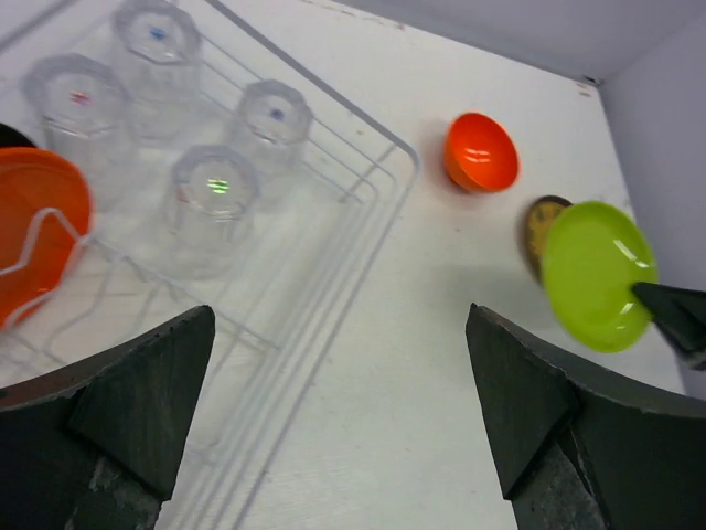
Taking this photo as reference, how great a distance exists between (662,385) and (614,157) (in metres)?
0.410

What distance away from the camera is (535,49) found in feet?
2.330

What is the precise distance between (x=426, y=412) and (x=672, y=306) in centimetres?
26.9

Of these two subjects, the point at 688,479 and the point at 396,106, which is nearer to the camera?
the point at 688,479

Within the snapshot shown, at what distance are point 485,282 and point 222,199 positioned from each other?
36.5cm

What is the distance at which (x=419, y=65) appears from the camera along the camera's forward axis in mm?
634

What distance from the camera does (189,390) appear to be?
0.130 m

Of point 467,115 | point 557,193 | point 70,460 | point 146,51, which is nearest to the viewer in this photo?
point 70,460

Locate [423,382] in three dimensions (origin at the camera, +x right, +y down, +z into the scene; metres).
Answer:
(0.070, 0.127, 0.481)

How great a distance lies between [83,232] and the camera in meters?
0.346

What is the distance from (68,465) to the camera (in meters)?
0.077

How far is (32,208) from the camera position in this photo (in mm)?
301

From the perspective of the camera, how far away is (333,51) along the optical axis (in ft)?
1.869

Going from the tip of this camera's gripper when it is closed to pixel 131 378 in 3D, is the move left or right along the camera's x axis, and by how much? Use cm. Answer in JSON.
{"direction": "left", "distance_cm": 4.4}

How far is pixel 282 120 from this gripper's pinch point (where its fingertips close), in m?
0.277

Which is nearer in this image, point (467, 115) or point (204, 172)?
point (204, 172)

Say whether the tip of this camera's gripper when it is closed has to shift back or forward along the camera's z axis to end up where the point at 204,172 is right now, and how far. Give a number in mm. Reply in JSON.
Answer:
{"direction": "forward", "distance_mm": 179}

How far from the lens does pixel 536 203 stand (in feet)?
2.055

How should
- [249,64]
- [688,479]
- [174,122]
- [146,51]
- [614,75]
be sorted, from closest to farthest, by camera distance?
[688,479] < [146,51] < [174,122] < [249,64] < [614,75]

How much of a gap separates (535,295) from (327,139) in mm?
351

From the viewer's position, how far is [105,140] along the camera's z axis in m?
0.313

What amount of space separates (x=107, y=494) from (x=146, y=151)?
15.96 inches

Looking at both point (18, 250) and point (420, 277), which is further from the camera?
point (420, 277)

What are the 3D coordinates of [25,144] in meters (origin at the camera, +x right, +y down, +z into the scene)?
(-0.230, -0.085, 0.292)

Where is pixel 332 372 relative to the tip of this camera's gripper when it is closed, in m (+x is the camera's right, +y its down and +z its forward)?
(-0.020, 0.082, 0.291)

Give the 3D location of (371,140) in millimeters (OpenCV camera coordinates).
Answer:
(14, -164, 552)

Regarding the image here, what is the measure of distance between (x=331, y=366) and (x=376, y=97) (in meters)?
0.361
